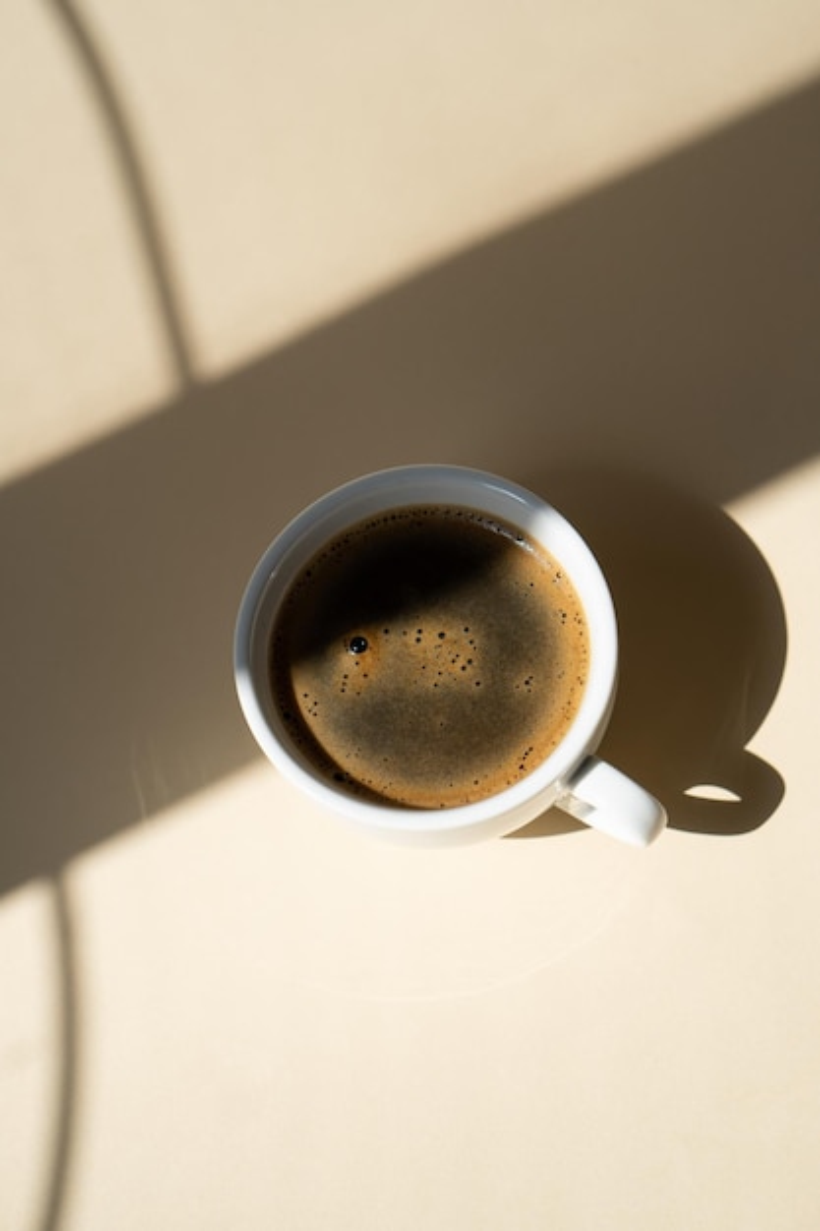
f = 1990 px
Which is the more faraway one, the surface at (341, 264) or the mug handle near (612, 803)?
surface at (341, 264)

How far does the coffee cup near (435, 661) lie from the point of view of this shot, in inches? Round it. Digits only.
19

Give me the depth of the white ceramic mug near (573, 750). Report lengths in inches. Round it. Digits only.
17

